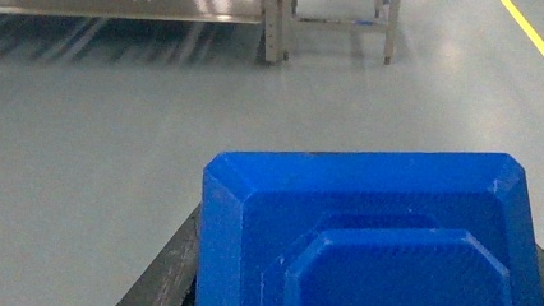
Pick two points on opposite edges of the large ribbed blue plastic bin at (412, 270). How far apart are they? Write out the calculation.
Real span ≈ 4.6 cm
Endpoints: (198, 270), (538, 270)
Span in pixels = 538 − 198 = 340 px
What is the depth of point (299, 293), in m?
0.060
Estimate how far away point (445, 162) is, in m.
0.073
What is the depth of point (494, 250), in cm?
6.6
